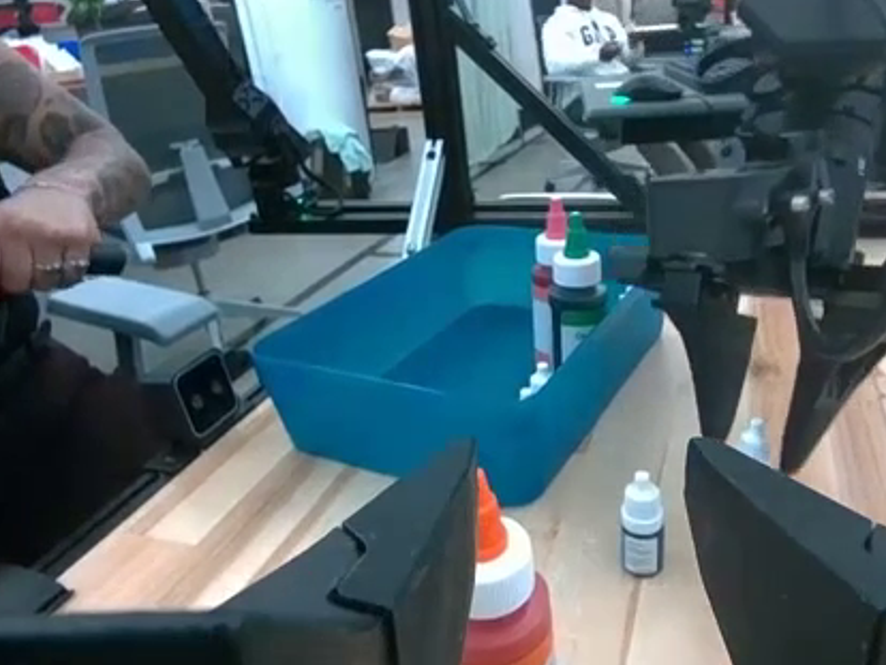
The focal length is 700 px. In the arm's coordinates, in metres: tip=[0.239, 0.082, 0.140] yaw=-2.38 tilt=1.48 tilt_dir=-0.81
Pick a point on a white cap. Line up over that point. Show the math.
White cap: pixel (645, 509)
Going straight down, the gripper lands: below the picture
Gap right in the picture ≈ 0.042 m
Gap up in the picture ≈ 0.147 m
Picture right, in the arm's axes = (cos(yaw), sin(yaw)) = (cos(-2.38), sin(-2.38)) = (-0.724, -0.690)
Picture up, in the arm's axes = (-sin(yaw), cos(yaw)) = (0.690, -0.724)
Move = gap right · picture right + gap up · picture up = 0.042 · (-0.724, -0.690) + 0.147 · (0.690, -0.724) = (0.071, -0.135) m
New position = tip + move = (0.239, 0.082) + (0.071, -0.135) = (0.310, -0.053) m
Length of the move = √(0.071² + (-0.135)²) = 0.153 m
Lined up before moving (within 0.02 m)? 0.153 ≥ 0.02, so no
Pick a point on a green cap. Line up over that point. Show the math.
Green cap: pixel (578, 236)
Going straight down, the gripper lands: below the picture
Gap right in the picture ≈ 0.026 m
Gap up in the picture ≈ 0.298 m
Picture right, in the arm's axes = (cos(yaw), sin(yaw)) = (cos(-2.38), sin(-2.38)) = (-0.724, -0.690)
Picture up, in the arm's axes = (-sin(yaw), cos(yaw)) = (0.690, -0.724)
Move = gap right · picture right + gap up · picture up = 0.026 · (-0.724, -0.690) + 0.298 · (0.690, -0.724) = (0.187, -0.234) m
New position = tip + move = (0.239, 0.082) + (0.187, -0.234) = (0.426, -0.152) m
Length of the move = √(0.187² + (-0.234)²) = 0.300 m
Lined up before moving (within 0.02 m)? 0.300 ≥ 0.02, so no
